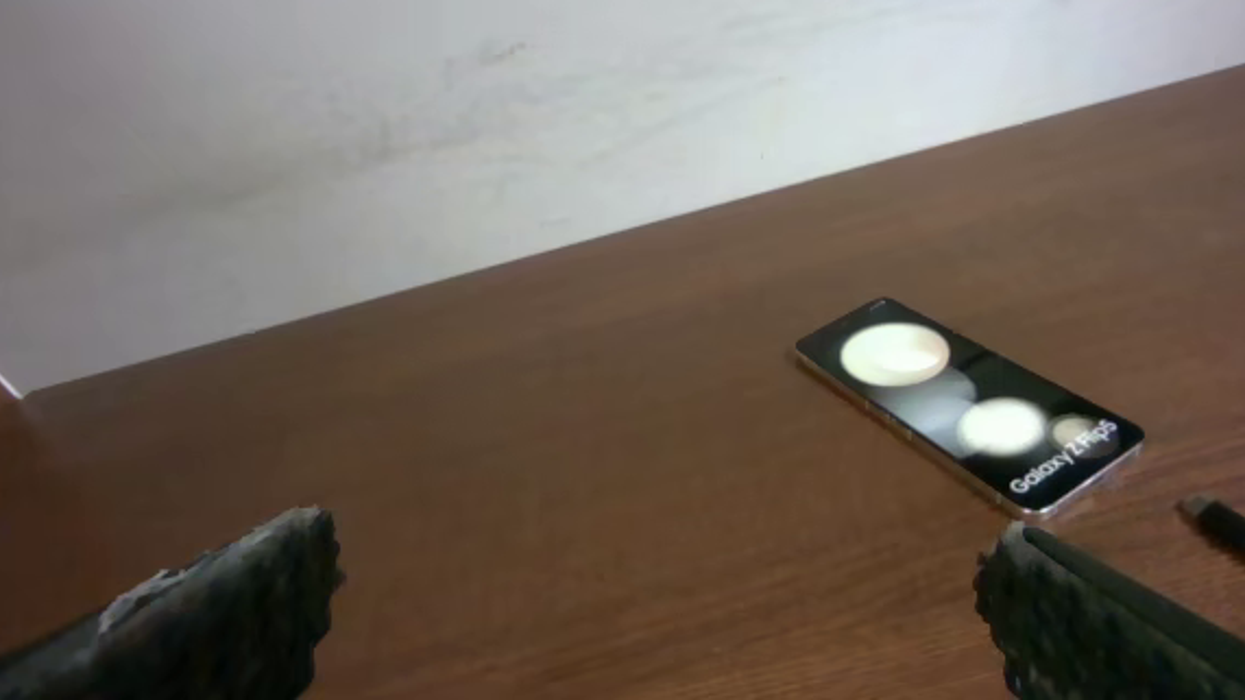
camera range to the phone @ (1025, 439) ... 12 inches
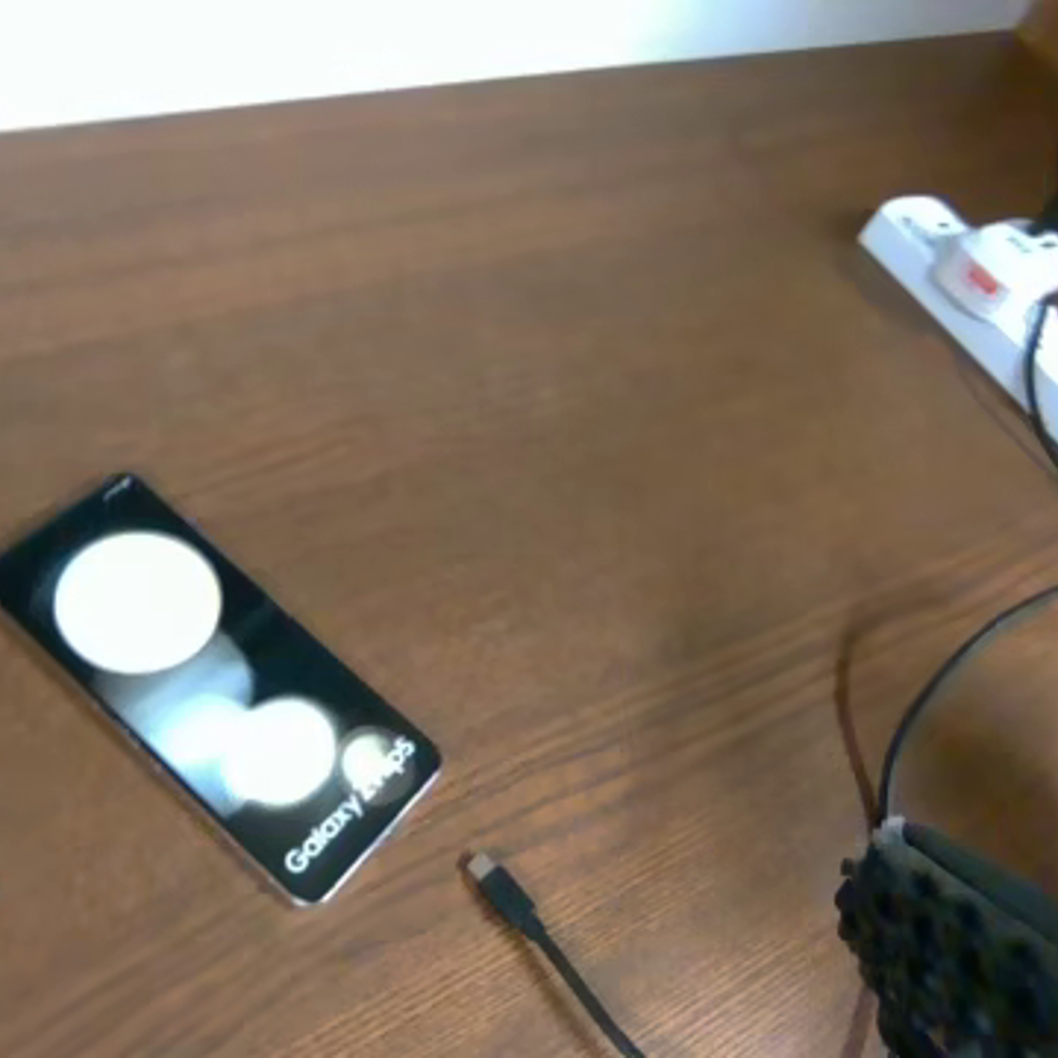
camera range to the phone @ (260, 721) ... 13 inches
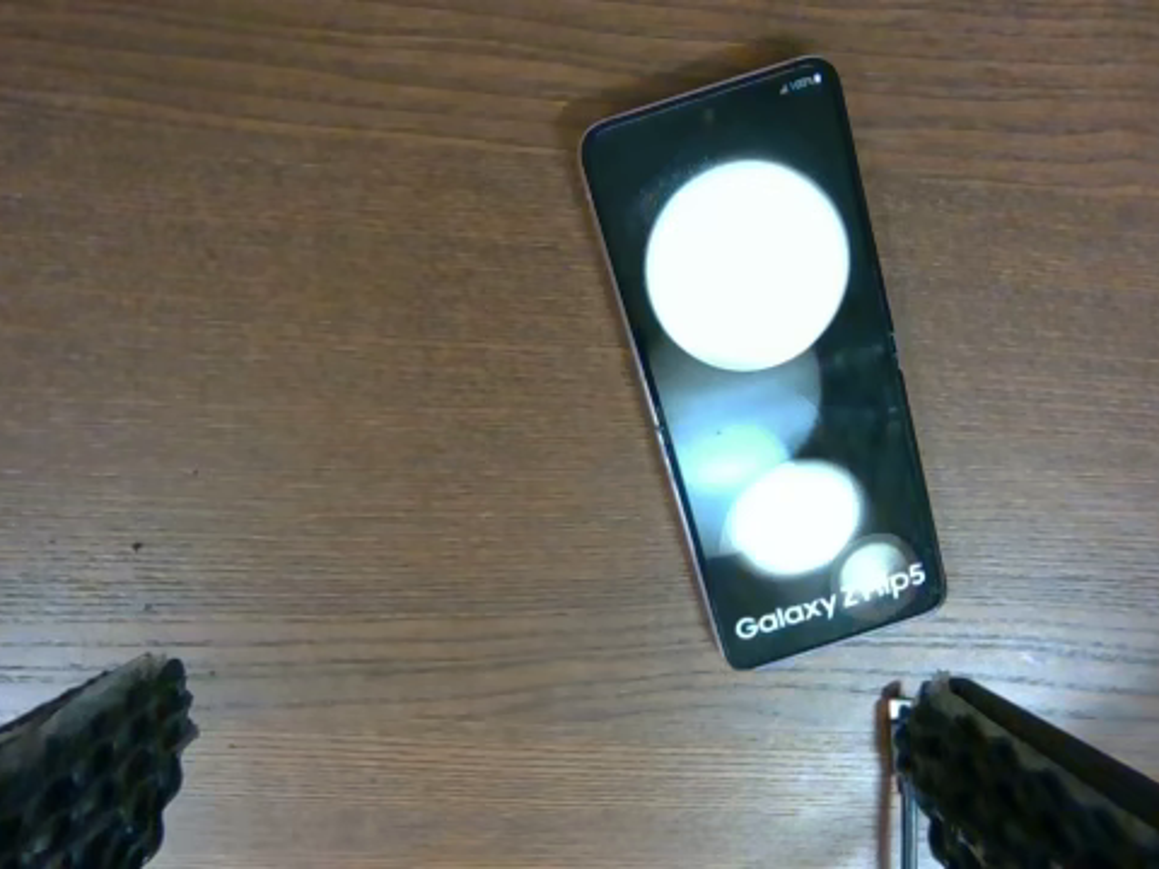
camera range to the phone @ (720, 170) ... 8 inches
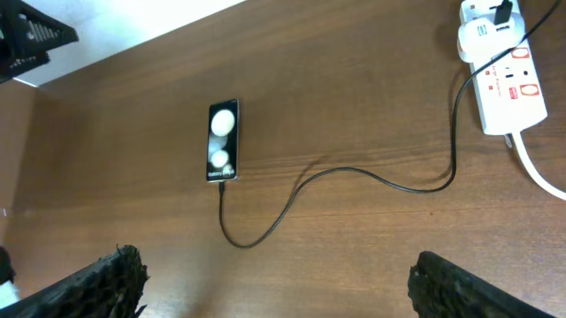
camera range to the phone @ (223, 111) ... 23 inches
